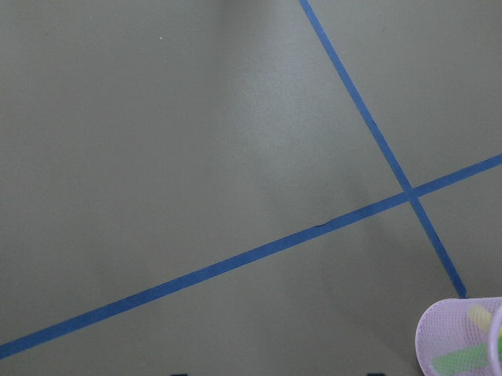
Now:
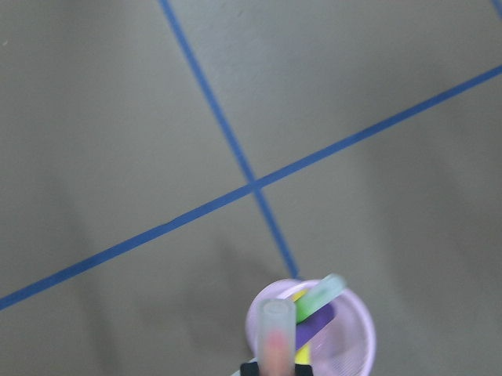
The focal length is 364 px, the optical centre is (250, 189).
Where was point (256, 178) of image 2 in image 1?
[413, 186]
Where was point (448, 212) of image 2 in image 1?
out of view
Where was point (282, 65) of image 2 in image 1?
[430, 78]
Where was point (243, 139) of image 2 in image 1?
[396, 146]
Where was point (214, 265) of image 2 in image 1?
[375, 275]
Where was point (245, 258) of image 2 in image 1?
[407, 271]
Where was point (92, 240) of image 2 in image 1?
[246, 237]
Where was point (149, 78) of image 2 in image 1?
[301, 82]
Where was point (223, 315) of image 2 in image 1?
[389, 333]
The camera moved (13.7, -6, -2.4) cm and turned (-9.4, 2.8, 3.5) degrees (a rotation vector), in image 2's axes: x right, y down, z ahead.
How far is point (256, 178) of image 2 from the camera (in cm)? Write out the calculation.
Match in image 1: (413, 186)
Lens distortion: small
Without the rotation = (413, 186) rotated by (9.4, -2.8, -3.5) degrees = (392, 117)
Shift in x = 392 − 256 = 136 px
Pixels from centre = 392 − 250 = 142 px
Depth = (focal length × move right − pixels from centre × move ahead) ÷ shift = (364 × 13.7 − 142 × (-2.4)) ÷ 136 = (4986.8 − (-340.8)) ÷ 136 = 5327.6 ÷ 136 = 39.2 cm
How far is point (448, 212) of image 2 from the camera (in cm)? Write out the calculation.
Match in image 1: out of view, so can't triangulate
Estimated depth ≈ 41.2 cm
